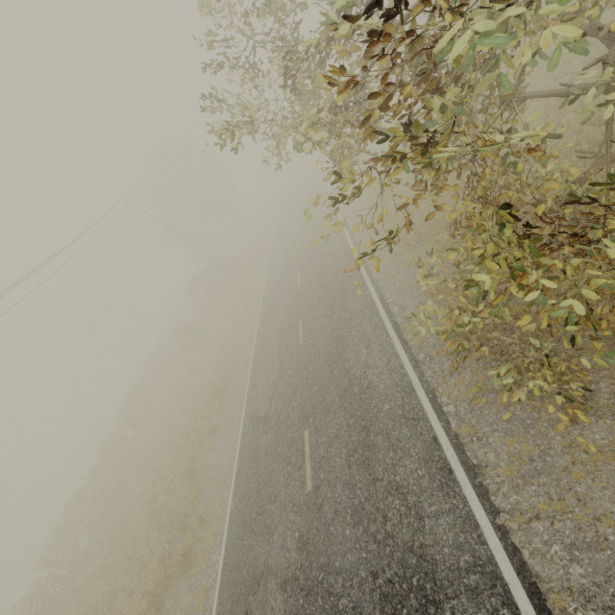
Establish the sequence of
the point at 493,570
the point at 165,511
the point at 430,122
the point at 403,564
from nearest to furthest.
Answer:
the point at 430,122, the point at 493,570, the point at 403,564, the point at 165,511

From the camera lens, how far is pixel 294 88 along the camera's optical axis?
6.16 m

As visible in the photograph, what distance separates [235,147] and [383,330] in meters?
6.64

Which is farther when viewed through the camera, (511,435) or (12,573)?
(12,573)

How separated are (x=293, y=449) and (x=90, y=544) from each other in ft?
48.7

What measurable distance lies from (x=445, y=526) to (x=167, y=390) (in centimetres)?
2268

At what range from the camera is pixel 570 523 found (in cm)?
441

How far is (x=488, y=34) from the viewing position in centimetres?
150

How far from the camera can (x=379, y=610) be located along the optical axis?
5188mm

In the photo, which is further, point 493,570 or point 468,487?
point 468,487

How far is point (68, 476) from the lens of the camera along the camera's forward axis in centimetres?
3431

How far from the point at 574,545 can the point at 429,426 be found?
2727 mm

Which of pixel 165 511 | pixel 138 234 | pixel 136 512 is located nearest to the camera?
pixel 165 511

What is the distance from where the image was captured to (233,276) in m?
32.8

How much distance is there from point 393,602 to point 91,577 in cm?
1570

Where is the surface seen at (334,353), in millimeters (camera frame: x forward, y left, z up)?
(10672, -950, -1584)

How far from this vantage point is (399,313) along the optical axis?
9.88 metres

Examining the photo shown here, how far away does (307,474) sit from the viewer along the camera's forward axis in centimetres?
815

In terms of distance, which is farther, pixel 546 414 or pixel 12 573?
pixel 12 573
